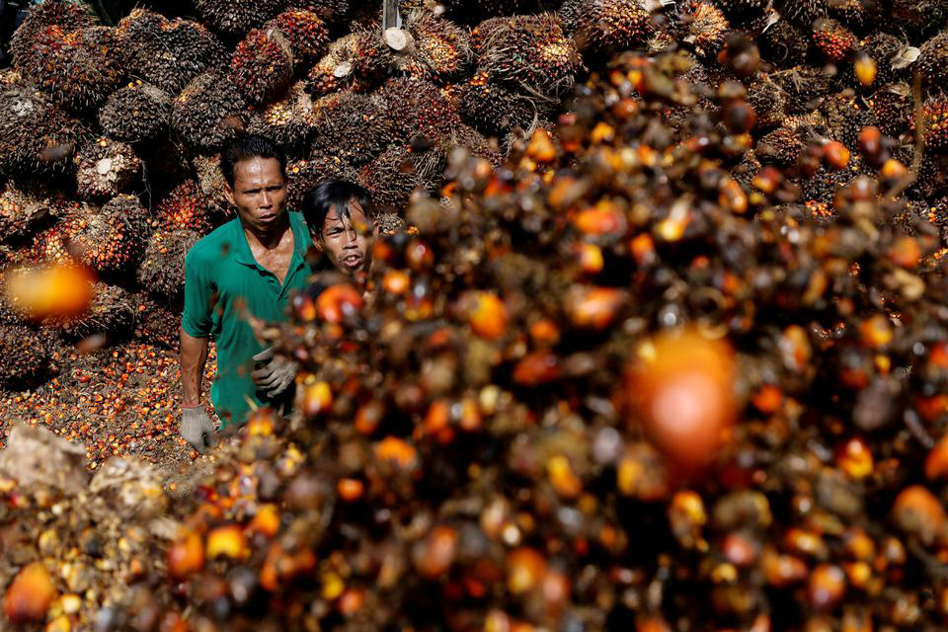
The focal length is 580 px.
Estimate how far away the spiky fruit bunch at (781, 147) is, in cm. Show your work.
Opposite edges: (756, 147), (805, 147)
Physical size ≈ 33.5 cm
Size in pixels = 805 - 756 = 49 px
Distance = focal length × physical size / size in pixels = 580 × 33.5 / 49 = 396.5 cm
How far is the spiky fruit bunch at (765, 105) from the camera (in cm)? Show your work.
Opposite edges: (764, 74), (764, 128)
Physical size ≈ 37.5 cm
Size in pixels = 128 - 74 = 54 px
Distance = focal length × physical size / size in pixels = 580 × 37.5 / 54 = 402.8 cm
